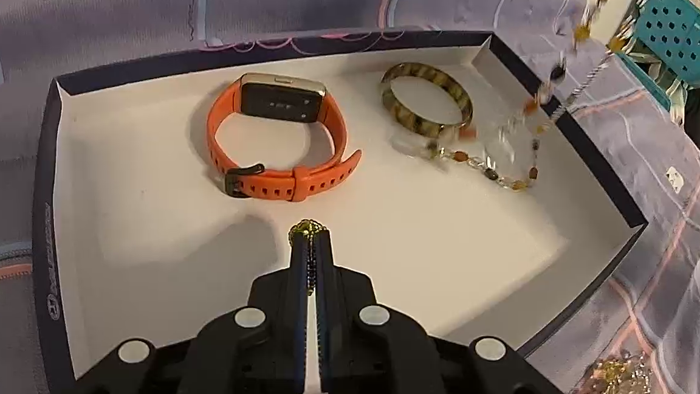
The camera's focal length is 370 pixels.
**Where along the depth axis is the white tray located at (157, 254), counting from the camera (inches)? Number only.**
5.4

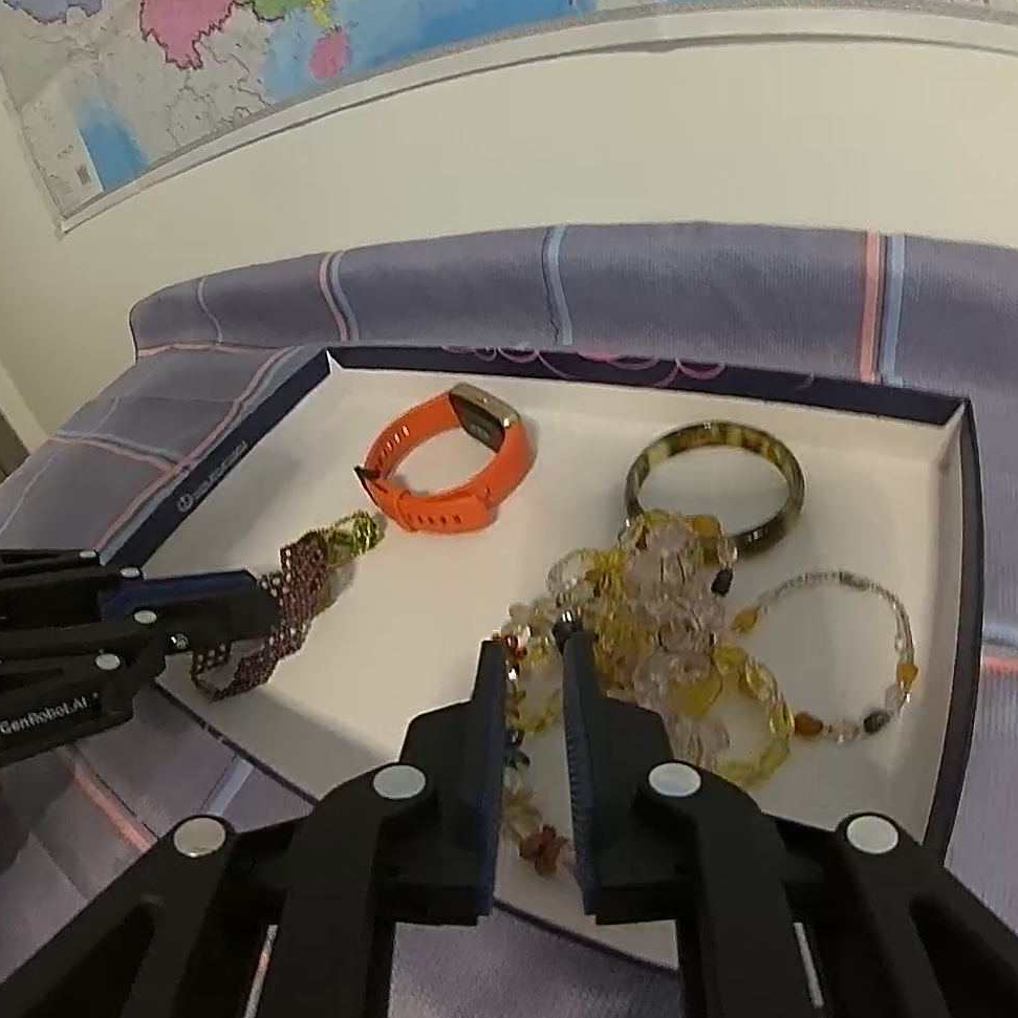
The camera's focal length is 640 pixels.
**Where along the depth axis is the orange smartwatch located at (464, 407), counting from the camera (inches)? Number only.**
10.2

